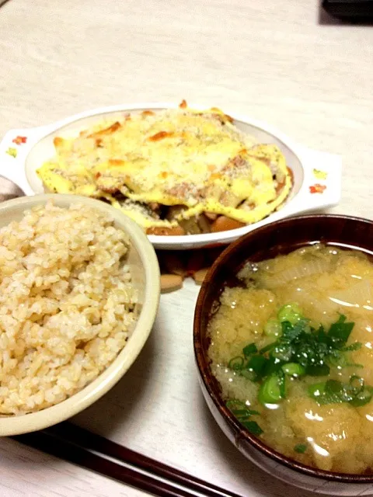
the melted cheese topping or the chopped green onion at (245, 415) farther away: melted cheese topping
more remote of the surface at (26, 255) and the surface at (83, 90): surface at (83, 90)
the surface at (72, 85) camera depth (m): 0.620
the surface at (143, 420) range from camera (m): 0.388
the chopped green onion at (245, 415) to the melted cheese topping at (170, 167) dist (m): 0.180
3D distance between the surface at (72, 85) and the surface at (143, 420) (m): 0.340
